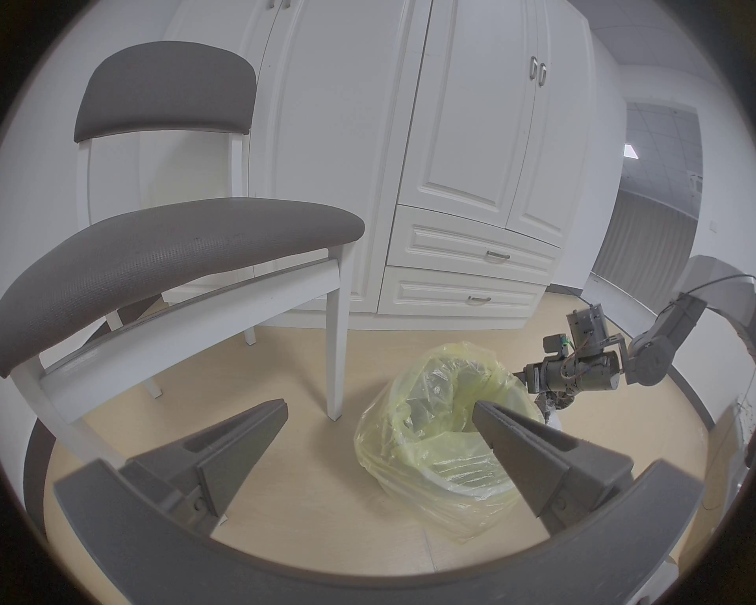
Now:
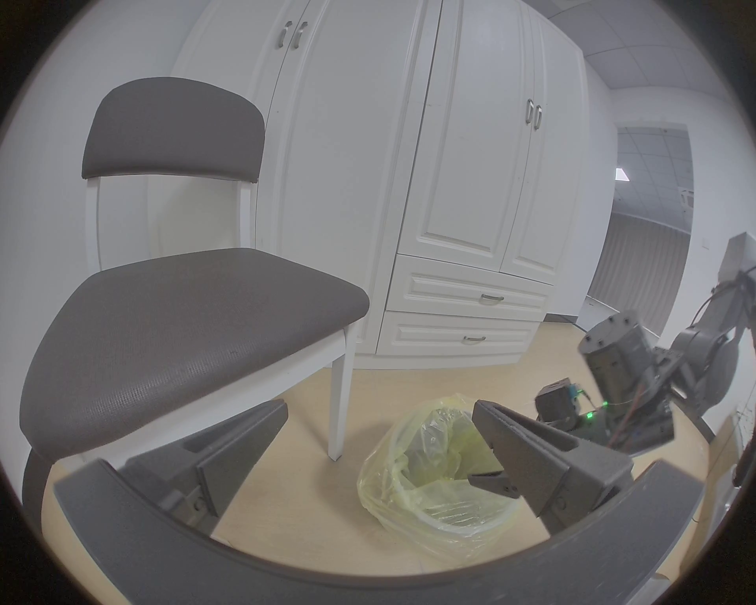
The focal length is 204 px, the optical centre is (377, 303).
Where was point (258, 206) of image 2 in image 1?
[251, 158]
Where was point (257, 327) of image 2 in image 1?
[233, 227]
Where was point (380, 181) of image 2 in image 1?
[378, 128]
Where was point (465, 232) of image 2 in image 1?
[468, 184]
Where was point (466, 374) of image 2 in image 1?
[469, 337]
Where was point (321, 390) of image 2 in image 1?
[321, 350]
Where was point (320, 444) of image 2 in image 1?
[318, 403]
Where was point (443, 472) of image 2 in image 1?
[450, 427]
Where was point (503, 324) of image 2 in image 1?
[508, 286]
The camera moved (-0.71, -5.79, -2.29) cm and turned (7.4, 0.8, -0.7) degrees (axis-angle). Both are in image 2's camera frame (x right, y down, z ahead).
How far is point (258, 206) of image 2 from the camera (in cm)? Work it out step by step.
In image 1: (251, 158)
Lens distortion: too large to triangulate
Depth ≈ 45.7 cm
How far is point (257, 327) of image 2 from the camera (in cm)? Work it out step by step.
In image 1: (233, 227)
Lens distortion: too large to triangulate
Depth ≈ 14.8 cm
